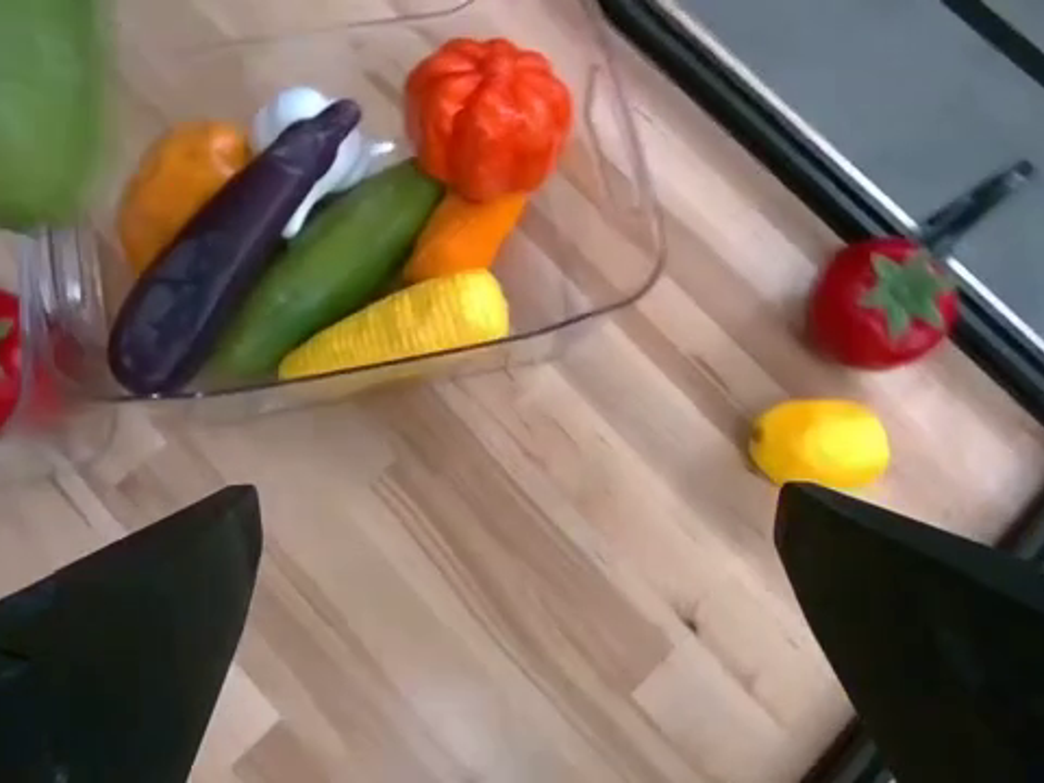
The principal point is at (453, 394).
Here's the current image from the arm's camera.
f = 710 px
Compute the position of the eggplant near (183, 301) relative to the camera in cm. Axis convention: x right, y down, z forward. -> (-12.1, -4.1, 30.5)
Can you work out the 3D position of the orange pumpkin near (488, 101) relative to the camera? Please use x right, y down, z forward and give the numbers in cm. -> (1.1, -13.4, 32.0)
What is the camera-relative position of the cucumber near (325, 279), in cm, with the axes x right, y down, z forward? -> (-6.9, -5.8, 35.0)
